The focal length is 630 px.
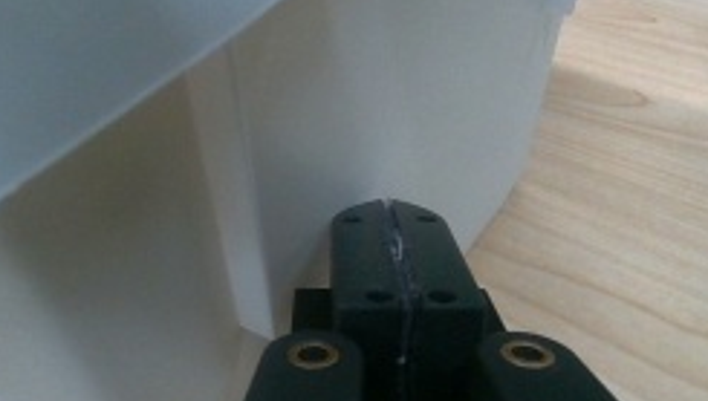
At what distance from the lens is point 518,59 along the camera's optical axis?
0.499ft

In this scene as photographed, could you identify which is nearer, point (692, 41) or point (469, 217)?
point (469, 217)

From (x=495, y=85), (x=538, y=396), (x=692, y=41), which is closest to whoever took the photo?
(x=538, y=396)

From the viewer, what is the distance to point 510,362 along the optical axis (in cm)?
7.2

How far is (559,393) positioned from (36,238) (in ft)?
0.184

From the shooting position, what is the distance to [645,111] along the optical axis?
9.23 inches

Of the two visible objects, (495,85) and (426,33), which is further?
(495,85)

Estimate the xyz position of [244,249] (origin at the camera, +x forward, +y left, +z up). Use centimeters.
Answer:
(8.6, 1.5, -0.7)

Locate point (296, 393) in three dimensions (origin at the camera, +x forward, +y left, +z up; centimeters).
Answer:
(6.5, 0.6, -2.0)

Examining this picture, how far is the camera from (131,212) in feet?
0.230

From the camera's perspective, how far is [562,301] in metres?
0.172

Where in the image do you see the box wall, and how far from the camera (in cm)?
(403,56), 9.2 cm

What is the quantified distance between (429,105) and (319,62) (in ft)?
0.117

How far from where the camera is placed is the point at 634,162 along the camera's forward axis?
0.213 metres

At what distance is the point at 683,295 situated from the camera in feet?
0.566

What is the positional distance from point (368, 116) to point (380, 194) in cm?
2.2

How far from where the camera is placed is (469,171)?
6.33 inches

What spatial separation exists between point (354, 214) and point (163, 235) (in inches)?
1.31
